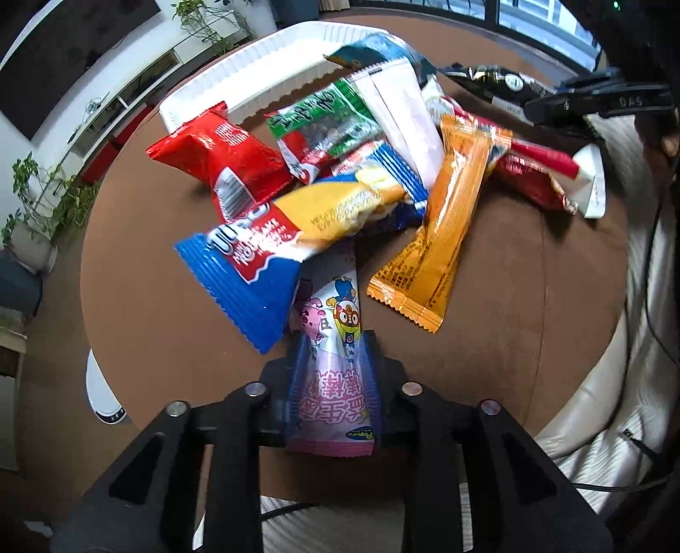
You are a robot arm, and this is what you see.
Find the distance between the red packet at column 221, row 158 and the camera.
14.9 cm

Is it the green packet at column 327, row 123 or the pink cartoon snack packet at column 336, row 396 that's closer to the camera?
The pink cartoon snack packet

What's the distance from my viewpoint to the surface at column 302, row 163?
15.3 cm

